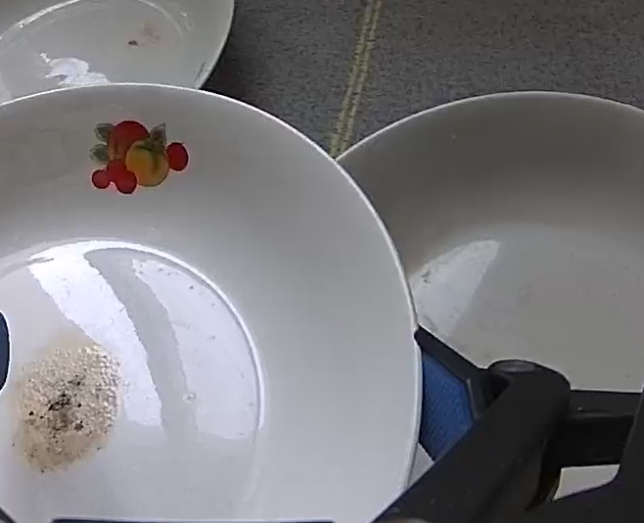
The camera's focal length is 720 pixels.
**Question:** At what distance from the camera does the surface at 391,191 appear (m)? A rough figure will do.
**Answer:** 0.23 m

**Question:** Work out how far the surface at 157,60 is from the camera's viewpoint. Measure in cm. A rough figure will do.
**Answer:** 30 cm

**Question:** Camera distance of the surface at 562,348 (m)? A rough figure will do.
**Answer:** 0.22 m

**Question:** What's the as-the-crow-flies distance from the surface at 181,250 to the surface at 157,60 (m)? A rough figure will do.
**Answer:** 0.16 m

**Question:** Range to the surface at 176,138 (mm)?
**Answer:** 170 mm

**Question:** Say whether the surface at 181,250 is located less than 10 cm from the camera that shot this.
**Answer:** no

